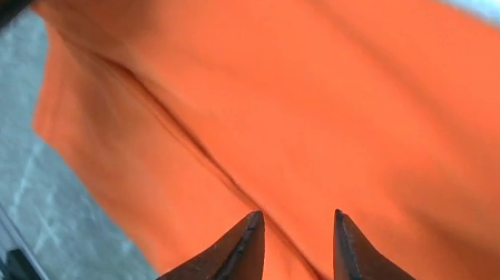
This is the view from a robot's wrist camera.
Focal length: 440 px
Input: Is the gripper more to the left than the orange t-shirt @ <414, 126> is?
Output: yes
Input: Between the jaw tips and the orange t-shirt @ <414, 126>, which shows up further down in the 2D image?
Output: In the 2D image, the jaw tips appear further down.
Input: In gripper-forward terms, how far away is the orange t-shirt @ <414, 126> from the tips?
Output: 0.045 m in the pointing direction.
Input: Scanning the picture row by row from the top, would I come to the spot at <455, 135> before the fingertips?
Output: Yes.
